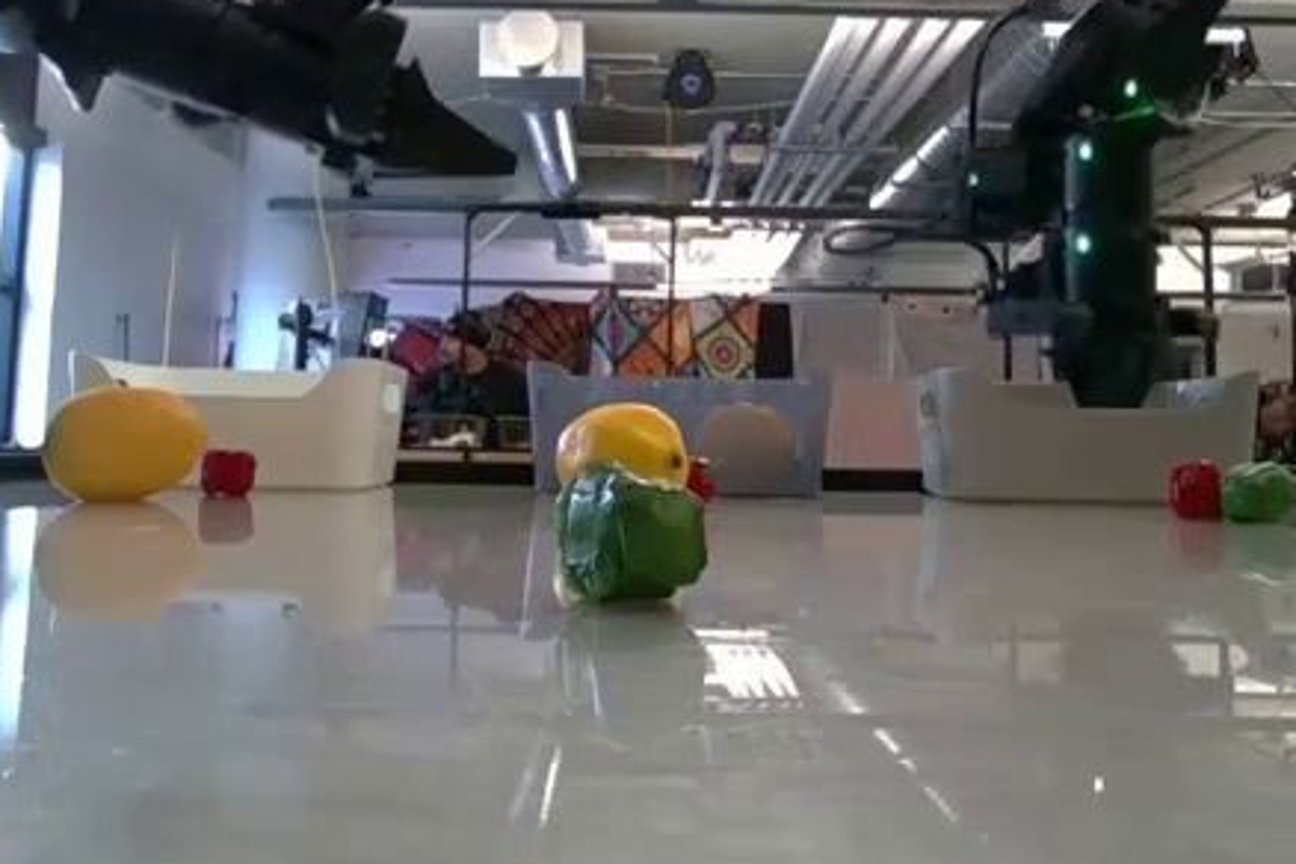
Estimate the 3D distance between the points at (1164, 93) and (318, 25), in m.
0.52
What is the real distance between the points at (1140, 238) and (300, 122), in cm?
49.7
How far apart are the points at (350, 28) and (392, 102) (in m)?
0.06
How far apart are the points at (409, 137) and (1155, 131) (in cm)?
44.4
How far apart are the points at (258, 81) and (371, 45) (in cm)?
8.3
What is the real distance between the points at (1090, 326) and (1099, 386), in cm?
6.9
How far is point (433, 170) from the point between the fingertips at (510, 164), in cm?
4.7
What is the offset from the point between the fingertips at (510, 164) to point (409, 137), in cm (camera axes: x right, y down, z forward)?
-4.8, -0.8, -3.1
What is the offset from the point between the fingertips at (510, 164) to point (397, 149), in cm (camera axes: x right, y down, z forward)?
-5.2, 0.0, -4.0
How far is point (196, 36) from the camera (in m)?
0.45
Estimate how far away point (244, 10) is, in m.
0.46
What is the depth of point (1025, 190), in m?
0.65
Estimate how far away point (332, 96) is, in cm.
41.0
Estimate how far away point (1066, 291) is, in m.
0.62
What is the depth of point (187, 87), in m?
0.46
